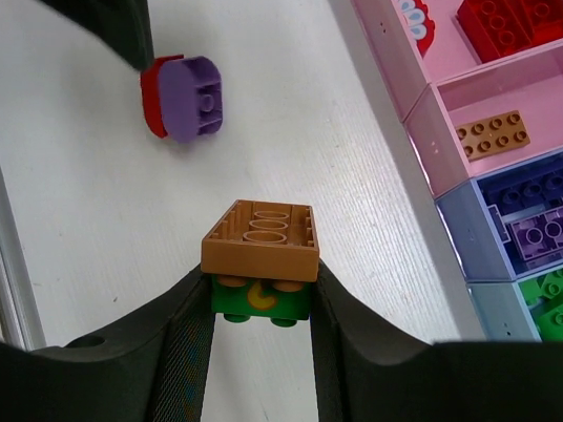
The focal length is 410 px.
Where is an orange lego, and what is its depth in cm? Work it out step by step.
Pixel: (494, 135)
Opposite edges: (488, 118), (498, 152)
Apparent size = √((498 - 488)² + (152 - 118)²) = 35 px
Actual size ≈ 3.0 cm
Distance from the camera = focal length · actual size / apparent size = 410 · 3.0 / 35 = 35.1 cm
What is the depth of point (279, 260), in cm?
11.1
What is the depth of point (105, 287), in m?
0.352
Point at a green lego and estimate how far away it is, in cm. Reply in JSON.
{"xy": [253, 299], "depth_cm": 12.2}
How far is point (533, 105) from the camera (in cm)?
36.4
